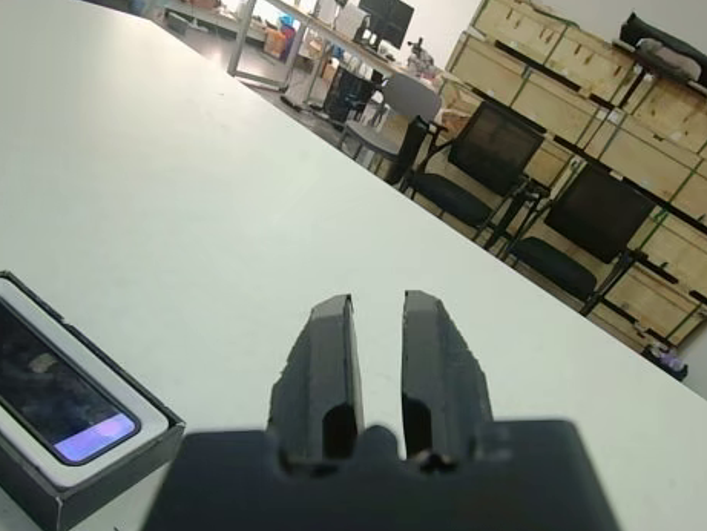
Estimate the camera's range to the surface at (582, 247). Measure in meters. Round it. 2.3 meters, roughly.
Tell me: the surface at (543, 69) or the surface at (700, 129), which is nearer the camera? It's the surface at (700, 129).
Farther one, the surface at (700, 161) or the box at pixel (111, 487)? The surface at (700, 161) lies farther out.
